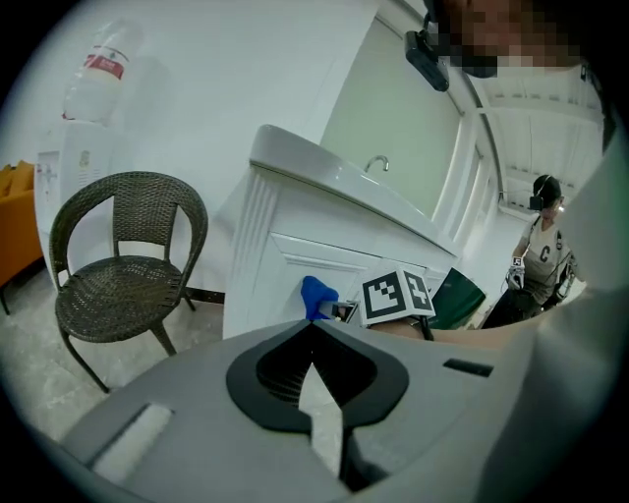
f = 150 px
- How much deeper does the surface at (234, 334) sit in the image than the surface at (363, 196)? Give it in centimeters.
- 6.6cm
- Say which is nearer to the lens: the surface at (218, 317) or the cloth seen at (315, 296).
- The cloth seen at (315, 296)
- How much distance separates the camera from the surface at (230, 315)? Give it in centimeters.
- 27.5cm
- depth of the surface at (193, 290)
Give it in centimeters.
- 70.0cm
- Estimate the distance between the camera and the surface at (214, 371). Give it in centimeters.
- 4.5cm
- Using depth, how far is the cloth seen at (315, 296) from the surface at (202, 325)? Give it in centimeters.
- 74.6cm
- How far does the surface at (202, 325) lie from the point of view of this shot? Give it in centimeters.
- 62.7cm
